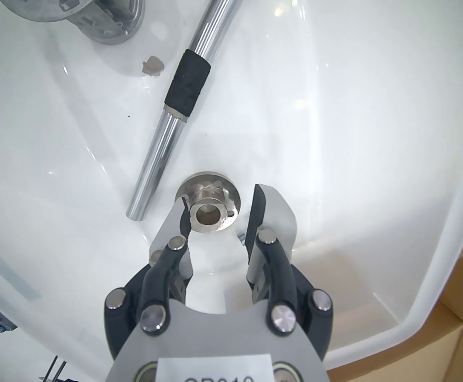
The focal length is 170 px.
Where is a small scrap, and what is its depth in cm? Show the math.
Location: (153, 66)
Edge pixels: (146, 73), (160, 59)
Size in the image = √((160 - 146)² + (73 - 59)²) = 20 px
Physical size ≈ 1.4 cm
Distance = focal length · physical size / size in the image = 170 · 1.4 / 20 = 11.9 cm
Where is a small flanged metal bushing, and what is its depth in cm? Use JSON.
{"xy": [208, 210], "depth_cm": 14.3}
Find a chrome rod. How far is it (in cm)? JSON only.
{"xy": [169, 119], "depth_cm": 11.8}
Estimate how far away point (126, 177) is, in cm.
14.4
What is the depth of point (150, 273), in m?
0.071
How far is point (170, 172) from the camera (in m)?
0.146
